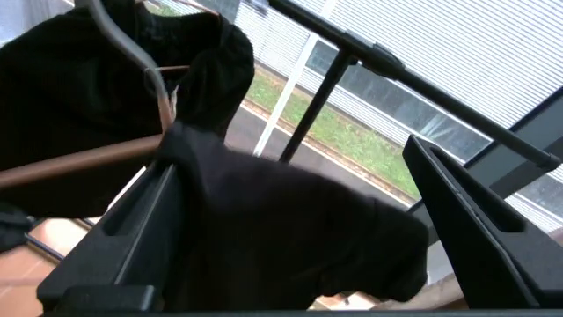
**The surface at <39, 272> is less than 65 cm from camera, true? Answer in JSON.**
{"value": false}

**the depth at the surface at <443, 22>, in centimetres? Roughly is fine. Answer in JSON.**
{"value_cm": 73}

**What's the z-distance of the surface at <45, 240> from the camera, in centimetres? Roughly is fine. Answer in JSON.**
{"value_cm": 105}

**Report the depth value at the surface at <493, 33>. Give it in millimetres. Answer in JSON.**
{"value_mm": 714}

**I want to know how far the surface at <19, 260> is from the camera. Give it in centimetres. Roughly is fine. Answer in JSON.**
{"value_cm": 98}

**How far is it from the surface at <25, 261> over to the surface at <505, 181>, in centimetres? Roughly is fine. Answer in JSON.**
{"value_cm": 154}

